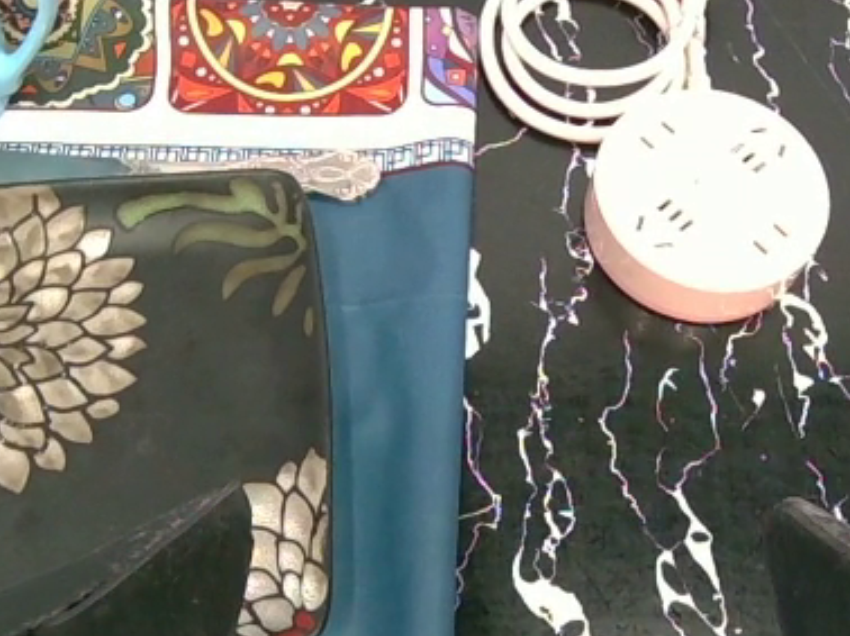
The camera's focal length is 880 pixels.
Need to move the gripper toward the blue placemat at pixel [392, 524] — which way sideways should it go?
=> left
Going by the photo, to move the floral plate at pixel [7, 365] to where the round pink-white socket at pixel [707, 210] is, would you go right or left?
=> right
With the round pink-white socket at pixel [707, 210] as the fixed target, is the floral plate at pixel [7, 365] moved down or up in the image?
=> up
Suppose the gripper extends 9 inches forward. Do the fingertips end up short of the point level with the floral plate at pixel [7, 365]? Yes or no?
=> no
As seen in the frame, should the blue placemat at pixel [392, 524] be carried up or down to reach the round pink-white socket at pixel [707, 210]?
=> up
